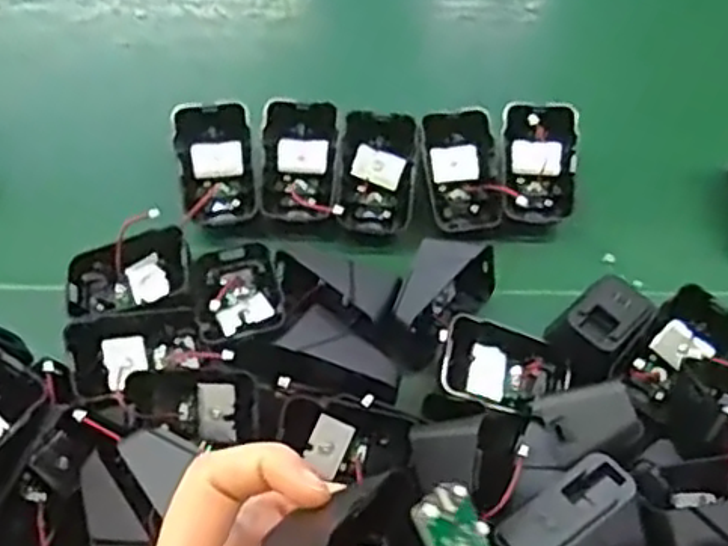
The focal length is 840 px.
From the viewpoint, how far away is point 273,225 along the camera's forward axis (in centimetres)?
50.2

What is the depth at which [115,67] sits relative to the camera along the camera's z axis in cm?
56.7

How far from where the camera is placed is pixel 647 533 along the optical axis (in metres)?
0.351

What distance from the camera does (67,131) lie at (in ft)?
1.821

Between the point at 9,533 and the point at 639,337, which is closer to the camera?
the point at 9,533

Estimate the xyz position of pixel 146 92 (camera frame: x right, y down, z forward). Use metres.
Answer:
(-0.140, -0.116, 0.562)

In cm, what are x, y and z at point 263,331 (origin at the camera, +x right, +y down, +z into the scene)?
(-5.1, 3.0, 42.9)

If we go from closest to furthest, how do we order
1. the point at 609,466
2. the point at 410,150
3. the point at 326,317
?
the point at 609,466
the point at 326,317
the point at 410,150

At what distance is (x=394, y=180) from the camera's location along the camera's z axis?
1.636 ft

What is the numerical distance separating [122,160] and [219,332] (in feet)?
0.588

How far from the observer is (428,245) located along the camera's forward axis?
0.459 metres

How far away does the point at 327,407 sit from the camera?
15.07 inches

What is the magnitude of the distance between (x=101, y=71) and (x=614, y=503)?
421mm

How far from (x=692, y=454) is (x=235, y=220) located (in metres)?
0.279

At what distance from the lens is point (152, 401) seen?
15.67 inches

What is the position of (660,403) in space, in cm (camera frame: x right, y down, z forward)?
(15.8, 6.9, 43.8)

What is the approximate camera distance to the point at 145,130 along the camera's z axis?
561mm

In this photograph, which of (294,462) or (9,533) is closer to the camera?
(294,462)

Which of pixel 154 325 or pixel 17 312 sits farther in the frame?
pixel 17 312

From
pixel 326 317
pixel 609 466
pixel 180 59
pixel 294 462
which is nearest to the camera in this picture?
pixel 294 462

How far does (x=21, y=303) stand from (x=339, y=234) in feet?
0.647

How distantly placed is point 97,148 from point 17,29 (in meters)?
0.101

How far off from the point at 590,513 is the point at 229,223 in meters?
0.264
